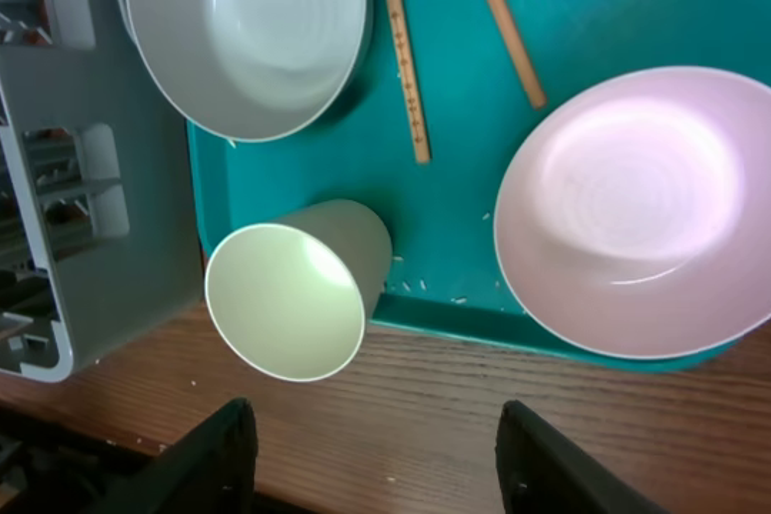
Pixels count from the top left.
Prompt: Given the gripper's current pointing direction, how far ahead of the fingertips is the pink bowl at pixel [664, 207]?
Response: 5.2 in

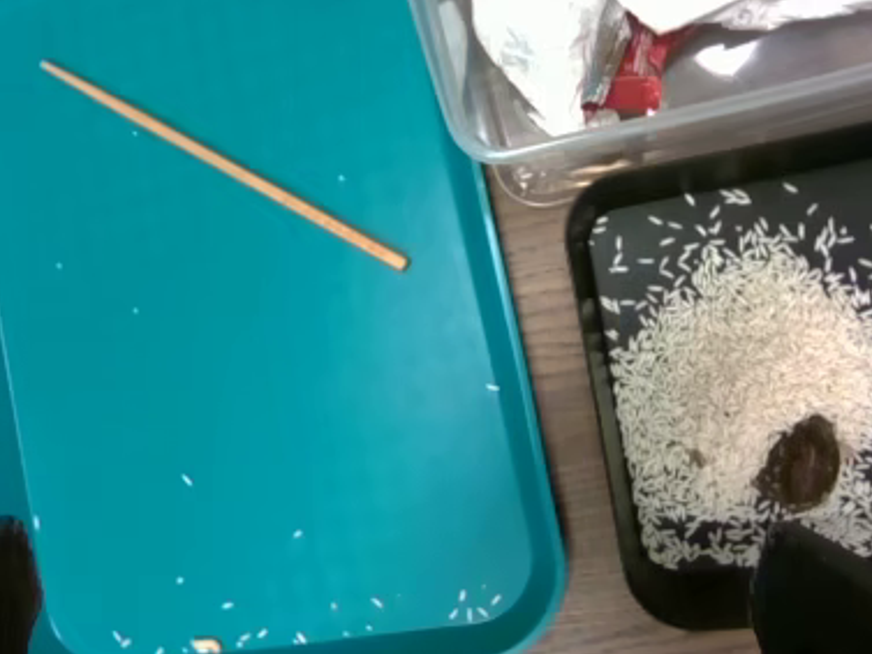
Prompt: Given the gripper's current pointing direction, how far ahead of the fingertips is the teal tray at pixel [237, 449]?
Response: 9.7 in

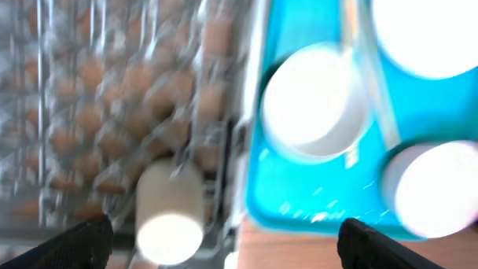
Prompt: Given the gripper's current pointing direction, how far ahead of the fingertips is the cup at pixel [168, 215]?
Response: 3.6 in

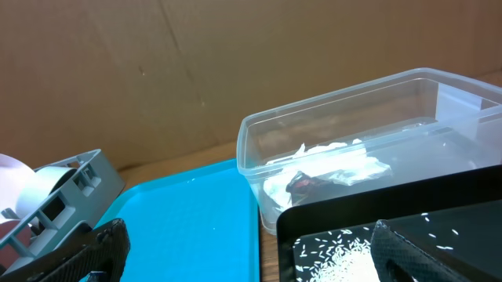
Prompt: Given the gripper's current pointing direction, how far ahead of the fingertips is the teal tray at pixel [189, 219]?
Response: 9.9 in

